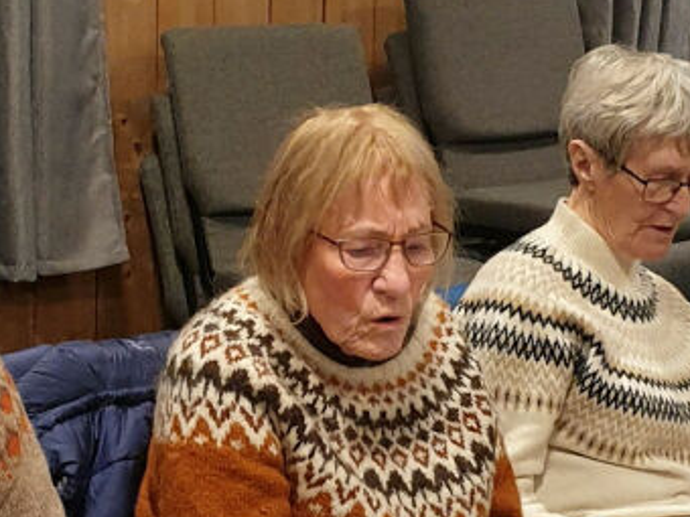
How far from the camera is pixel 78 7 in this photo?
422 cm

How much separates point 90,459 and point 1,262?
1.99m

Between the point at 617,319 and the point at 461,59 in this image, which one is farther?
the point at 461,59

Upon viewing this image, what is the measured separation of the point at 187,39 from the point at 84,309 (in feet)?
2.22

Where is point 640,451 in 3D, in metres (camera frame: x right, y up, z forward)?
(0.39, -0.25, 2.60)

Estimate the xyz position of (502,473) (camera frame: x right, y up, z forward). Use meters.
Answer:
(0.19, -0.26, 2.34)

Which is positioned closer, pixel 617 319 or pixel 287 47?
pixel 617 319

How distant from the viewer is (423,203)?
223 centimetres

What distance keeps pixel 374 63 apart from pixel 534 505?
249cm

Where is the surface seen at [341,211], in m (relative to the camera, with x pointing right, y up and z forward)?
(0.00, 0.05, 2.19)

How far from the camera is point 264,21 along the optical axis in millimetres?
4624

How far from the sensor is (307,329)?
2.20 m

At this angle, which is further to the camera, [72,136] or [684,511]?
[72,136]

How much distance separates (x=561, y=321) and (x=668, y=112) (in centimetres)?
36

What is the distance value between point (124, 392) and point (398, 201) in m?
0.39

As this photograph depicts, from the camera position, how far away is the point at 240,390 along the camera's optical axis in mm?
2114

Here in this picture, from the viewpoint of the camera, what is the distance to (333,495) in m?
2.14

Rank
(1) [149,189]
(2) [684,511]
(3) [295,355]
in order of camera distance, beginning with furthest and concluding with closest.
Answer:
1. (1) [149,189]
2. (2) [684,511]
3. (3) [295,355]

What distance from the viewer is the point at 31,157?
164 inches

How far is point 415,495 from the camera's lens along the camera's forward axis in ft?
7.18

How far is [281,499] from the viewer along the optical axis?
211 centimetres

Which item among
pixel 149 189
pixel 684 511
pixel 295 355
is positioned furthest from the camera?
pixel 149 189

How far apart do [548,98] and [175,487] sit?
2.77m
